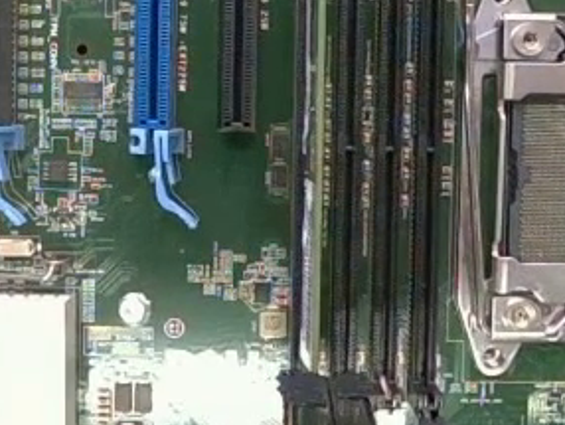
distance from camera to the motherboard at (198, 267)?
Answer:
Roughly 20.2 centimeters from the viewpoint.
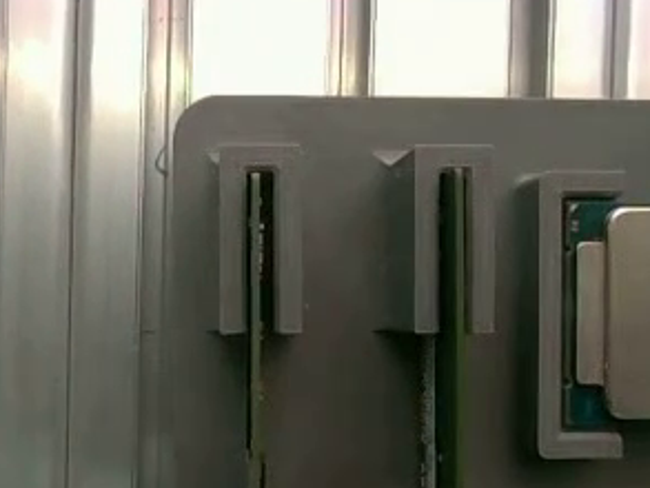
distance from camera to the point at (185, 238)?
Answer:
Roughly 18.6 centimeters from the viewpoint.
